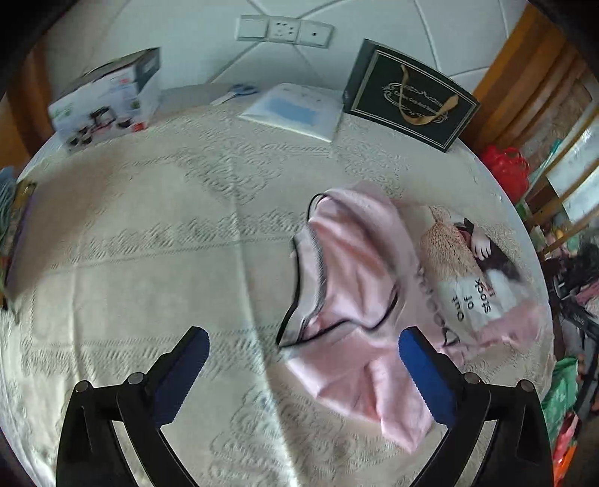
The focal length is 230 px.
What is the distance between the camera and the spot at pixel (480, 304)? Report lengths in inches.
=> Around 11.4 inches.
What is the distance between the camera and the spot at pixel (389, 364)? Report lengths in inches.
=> Around 8.4 inches.
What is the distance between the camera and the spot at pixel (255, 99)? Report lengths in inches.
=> Around 14.9 inches.
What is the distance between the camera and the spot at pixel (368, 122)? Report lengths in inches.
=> Around 17.1 inches.
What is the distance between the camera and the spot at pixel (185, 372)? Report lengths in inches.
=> Around 3.0 inches.
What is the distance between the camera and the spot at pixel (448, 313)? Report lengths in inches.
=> Around 10.6 inches.
